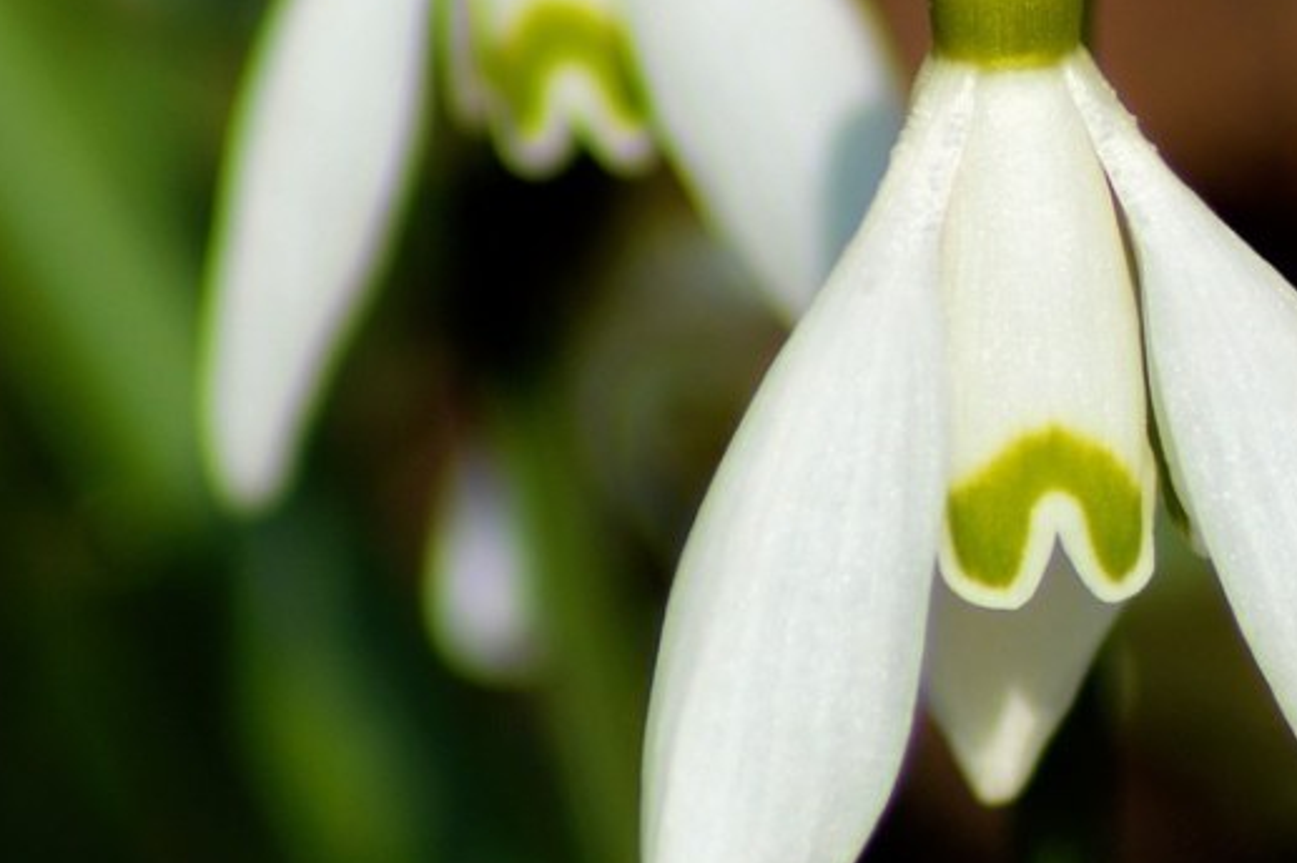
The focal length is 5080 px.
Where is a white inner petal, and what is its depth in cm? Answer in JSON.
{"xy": [1039, 354], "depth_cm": 11.7}
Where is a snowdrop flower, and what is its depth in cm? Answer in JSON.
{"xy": [1049, 472], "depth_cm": 11.7}
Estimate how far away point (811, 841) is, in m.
0.115
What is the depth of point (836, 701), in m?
0.115
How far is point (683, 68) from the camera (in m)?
0.141
